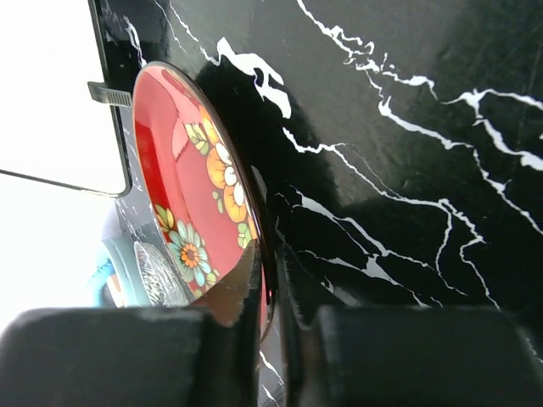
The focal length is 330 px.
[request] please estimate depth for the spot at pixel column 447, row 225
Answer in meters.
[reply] The spot at pixel column 447, row 225 sits about 0.082 m away.
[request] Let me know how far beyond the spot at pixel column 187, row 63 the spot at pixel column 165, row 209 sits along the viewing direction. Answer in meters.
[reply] 0.067 m more distance.
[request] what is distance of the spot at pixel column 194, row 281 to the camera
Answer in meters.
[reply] The camera is 0.238 m from the spot at pixel column 194, row 281.
